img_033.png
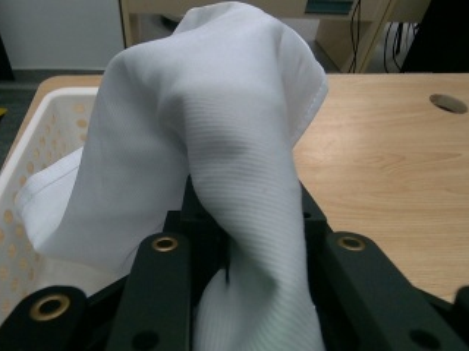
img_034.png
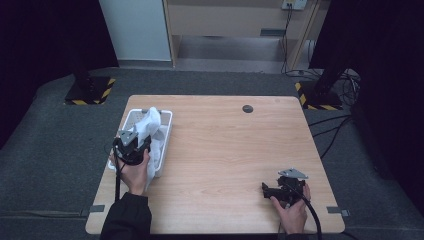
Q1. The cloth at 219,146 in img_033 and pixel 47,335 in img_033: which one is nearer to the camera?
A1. pixel 47,335 in img_033

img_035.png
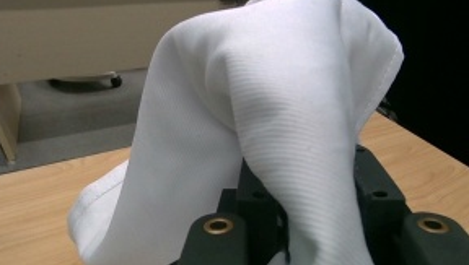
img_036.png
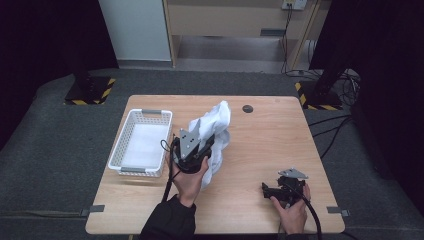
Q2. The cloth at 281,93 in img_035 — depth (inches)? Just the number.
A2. 3.1

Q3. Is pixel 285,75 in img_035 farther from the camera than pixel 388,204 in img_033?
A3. No.

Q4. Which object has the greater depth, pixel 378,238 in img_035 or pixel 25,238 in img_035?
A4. pixel 25,238 in img_035

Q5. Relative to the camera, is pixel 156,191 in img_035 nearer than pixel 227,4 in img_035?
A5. Yes.

